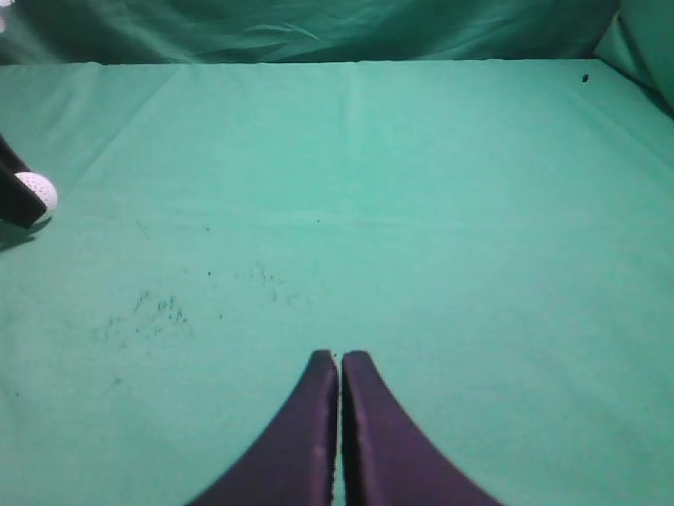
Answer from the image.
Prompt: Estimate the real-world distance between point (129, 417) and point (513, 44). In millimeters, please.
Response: The distance is about 614 mm.

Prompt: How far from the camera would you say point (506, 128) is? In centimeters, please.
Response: Its depth is about 50.3 cm.

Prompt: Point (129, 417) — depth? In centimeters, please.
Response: Roughly 26.3 cm.

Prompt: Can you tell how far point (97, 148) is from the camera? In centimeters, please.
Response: Close to 50.4 cm.

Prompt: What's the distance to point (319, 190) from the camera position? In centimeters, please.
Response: Depth: 42.7 cm.

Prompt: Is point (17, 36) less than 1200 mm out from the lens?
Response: Yes

